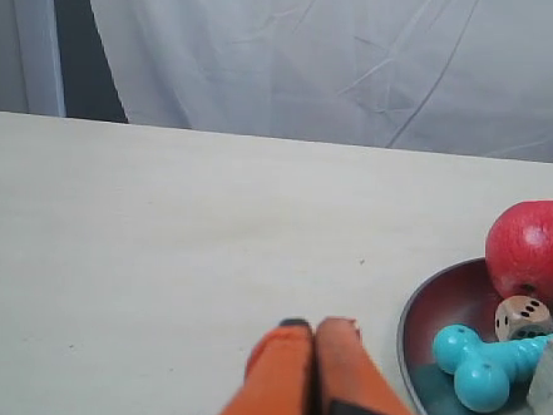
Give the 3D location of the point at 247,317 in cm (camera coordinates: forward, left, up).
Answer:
(42.2, 1.9, -7.5)

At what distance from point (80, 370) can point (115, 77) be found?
50.0 cm

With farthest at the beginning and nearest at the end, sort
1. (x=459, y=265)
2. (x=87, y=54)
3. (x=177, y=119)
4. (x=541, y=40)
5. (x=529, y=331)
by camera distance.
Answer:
(x=87, y=54) > (x=177, y=119) > (x=541, y=40) > (x=459, y=265) > (x=529, y=331)

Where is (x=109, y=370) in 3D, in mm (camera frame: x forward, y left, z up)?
(375, 98, -96)

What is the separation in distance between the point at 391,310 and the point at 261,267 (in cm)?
10.4

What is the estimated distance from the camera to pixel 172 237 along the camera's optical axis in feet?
1.651

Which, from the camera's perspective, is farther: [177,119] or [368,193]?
[177,119]

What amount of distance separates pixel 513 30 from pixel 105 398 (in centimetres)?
62.3

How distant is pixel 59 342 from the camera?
0.393m

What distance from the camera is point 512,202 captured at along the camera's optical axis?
60.1 centimetres

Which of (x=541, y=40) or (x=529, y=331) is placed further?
(x=541, y=40)

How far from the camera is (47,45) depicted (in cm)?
96.7

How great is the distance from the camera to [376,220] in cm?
55.1

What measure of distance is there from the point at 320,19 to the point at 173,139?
0.780ft

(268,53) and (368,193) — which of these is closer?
(368,193)

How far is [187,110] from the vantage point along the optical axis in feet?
2.669

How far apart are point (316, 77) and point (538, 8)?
27.5 centimetres

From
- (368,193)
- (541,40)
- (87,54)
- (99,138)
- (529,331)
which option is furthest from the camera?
(87,54)

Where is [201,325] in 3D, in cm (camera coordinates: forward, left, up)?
(41.3, 4.9, -7.8)

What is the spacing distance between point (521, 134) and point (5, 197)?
0.614m

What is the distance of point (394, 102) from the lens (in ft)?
2.602

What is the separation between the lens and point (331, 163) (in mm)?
647

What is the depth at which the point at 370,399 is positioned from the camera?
0.282 ft
